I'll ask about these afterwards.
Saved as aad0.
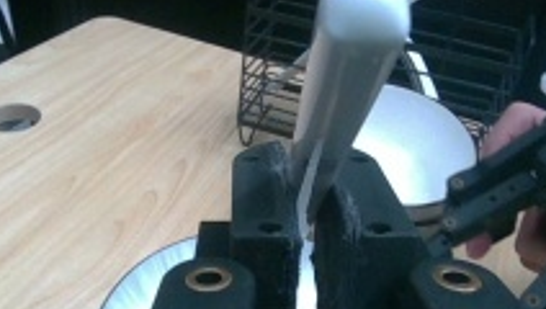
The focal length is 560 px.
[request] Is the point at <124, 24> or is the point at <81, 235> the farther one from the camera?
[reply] the point at <124, 24>
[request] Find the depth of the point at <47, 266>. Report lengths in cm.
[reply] roughly 36cm
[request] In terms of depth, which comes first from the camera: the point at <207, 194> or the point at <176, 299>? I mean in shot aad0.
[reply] the point at <176, 299>
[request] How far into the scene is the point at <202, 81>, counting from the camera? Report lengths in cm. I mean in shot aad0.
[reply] roughly 60cm
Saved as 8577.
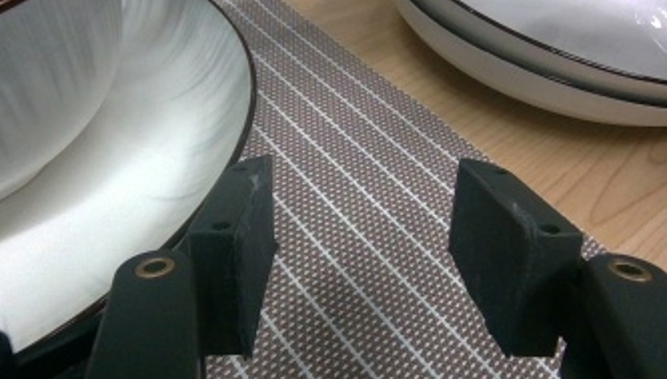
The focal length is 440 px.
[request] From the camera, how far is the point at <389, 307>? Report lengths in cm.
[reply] roughly 12cm
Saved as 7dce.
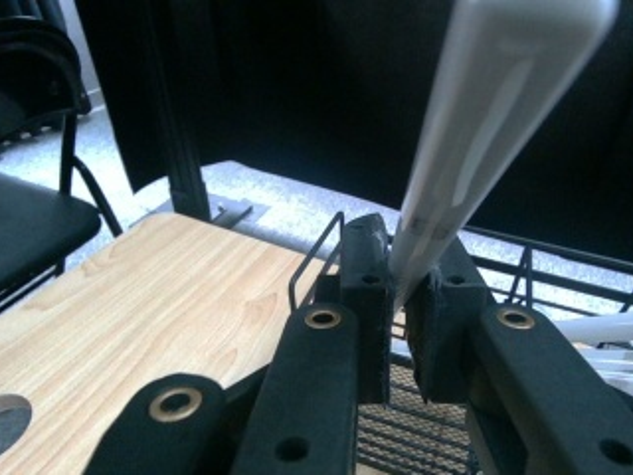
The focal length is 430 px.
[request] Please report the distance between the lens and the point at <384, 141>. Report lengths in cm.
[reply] roughly 122cm
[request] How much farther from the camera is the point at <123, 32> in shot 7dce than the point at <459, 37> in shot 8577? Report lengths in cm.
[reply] 99cm
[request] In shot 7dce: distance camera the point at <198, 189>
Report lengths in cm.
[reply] roughly 148cm
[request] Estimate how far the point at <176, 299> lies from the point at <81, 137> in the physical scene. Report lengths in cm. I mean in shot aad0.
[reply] roughly 45cm
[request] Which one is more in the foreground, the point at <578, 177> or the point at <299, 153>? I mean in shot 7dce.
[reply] the point at <578, 177>
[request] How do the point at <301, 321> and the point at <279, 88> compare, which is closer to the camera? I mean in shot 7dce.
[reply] the point at <301, 321>
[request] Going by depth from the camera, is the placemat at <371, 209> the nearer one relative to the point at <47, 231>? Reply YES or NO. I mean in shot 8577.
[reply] NO
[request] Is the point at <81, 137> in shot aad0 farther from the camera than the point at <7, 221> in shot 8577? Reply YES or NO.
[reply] YES
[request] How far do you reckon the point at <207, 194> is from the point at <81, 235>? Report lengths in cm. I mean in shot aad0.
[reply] roughly 10cm
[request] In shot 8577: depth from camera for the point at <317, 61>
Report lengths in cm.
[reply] roughly 19cm
